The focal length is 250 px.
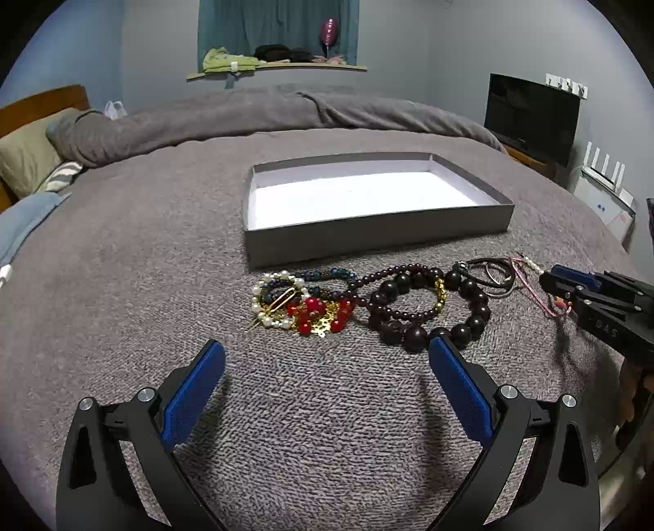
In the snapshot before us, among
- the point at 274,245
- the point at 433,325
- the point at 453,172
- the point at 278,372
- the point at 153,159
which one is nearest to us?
the point at 278,372

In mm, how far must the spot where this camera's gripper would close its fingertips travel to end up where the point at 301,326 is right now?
26

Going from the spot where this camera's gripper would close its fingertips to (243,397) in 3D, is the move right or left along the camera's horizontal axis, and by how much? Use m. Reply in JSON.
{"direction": "left", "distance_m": 0.043}

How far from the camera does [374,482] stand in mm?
81

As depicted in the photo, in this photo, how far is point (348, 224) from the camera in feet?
0.627

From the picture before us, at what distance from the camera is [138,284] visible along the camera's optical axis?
0.595 ft

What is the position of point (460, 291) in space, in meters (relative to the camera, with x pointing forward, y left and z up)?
(0.173, -0.102, -0.017)

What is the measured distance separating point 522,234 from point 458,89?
216.0 centimetres

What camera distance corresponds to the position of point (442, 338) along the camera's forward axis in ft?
0.345

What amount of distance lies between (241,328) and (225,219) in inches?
6.35

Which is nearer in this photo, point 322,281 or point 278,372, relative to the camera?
point 278,372

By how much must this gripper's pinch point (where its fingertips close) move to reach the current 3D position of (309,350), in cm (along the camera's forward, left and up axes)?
(0.9, 1.0, -1.2)

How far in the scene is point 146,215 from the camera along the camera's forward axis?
0.282 m

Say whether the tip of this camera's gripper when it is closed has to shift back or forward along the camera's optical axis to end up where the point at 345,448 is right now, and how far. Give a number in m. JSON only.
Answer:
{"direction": "back", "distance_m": 0.036}

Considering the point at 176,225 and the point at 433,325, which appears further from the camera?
the point at 176,225

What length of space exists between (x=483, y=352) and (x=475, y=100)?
2.126 metres

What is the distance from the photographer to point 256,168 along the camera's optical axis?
0.320 metres

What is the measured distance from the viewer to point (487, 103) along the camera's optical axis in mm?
1256

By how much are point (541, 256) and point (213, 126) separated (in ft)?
2.756

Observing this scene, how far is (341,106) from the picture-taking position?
2.214ft

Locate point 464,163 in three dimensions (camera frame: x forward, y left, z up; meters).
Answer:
(0.471, -0.309, 0.239)

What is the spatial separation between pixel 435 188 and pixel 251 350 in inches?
12.82

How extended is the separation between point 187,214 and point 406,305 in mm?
273

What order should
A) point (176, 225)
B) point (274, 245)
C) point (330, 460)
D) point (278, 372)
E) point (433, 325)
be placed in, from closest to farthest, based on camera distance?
1. point (330, 460)
2. point (278, 372)
3. point (433, 325)
4. point (274, 245)
5. point (176, 225)

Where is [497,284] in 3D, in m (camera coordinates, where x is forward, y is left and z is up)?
(0.170, -0.138, -0.012)

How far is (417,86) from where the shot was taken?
196.6 centimetres
